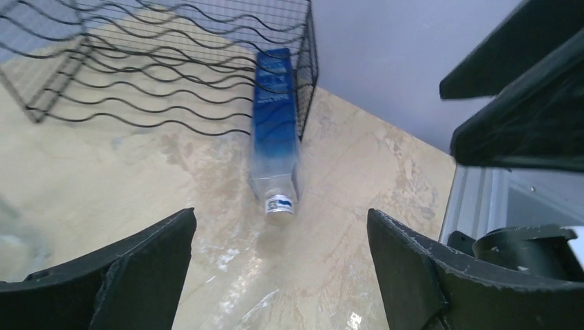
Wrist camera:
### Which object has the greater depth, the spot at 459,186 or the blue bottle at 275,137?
the spot at 459,186

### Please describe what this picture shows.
The dark fingers of a gripper are seen in front of a pale, glossy surface on which there are a dark wire rack and a blue and white object lying partly within it.

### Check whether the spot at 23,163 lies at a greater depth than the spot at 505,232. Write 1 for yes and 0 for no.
1

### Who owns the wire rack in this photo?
The photo does not show who owns the wire rack.

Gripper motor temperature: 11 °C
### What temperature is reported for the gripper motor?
11 °C.

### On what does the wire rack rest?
On a light beige surface.

